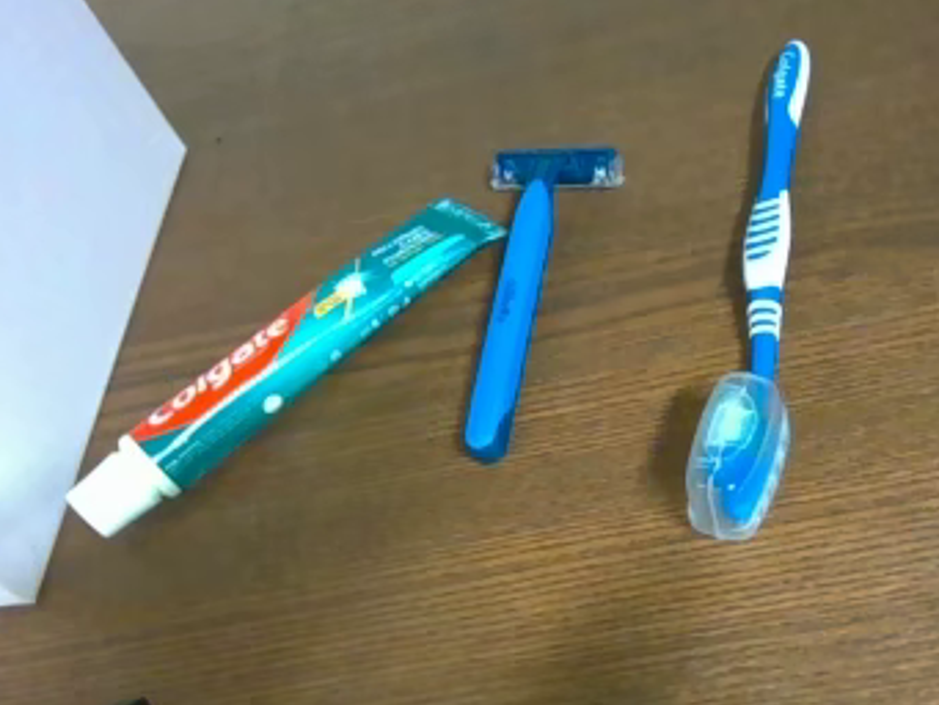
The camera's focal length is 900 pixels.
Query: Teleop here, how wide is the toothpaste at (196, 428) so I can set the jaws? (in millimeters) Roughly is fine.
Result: 22 mm
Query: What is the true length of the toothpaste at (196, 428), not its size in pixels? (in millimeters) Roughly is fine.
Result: 142 mm
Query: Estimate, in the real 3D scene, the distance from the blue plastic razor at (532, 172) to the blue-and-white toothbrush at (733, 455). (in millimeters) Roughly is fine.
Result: 137 mm
